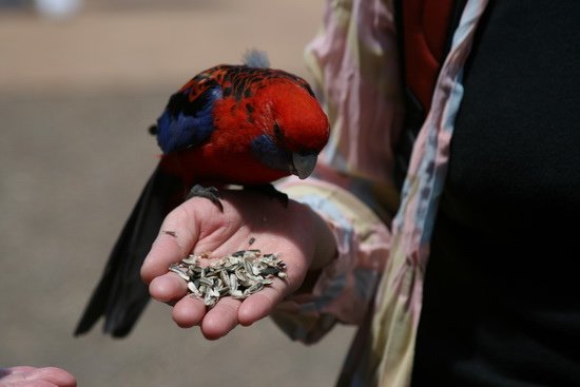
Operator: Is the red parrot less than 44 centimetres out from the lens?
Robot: No.
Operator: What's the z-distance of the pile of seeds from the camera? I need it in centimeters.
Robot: It's about 78.1 centimetres away.
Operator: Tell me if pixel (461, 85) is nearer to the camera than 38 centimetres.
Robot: No.
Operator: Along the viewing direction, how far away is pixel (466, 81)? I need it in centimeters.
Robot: 81.6 centimetres or so.
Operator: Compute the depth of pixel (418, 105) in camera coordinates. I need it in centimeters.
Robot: Close to 84.9 centimetres.
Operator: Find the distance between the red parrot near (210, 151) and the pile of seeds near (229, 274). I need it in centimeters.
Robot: Approximately 15.4 centimetres.
